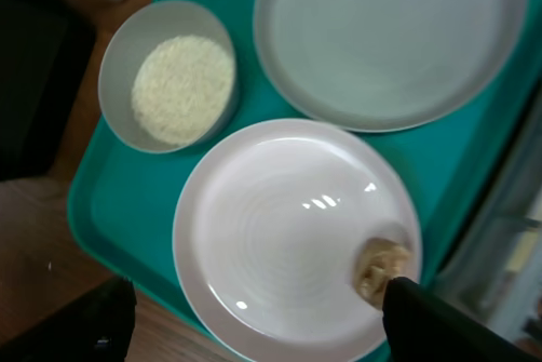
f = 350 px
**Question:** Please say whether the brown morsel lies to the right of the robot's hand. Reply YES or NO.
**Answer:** YES.

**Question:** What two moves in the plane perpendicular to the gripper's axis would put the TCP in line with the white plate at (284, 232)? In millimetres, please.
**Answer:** right 20, then down 94

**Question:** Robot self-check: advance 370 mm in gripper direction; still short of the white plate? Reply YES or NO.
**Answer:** NO.

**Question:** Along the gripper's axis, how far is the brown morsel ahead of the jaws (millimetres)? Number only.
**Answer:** 119

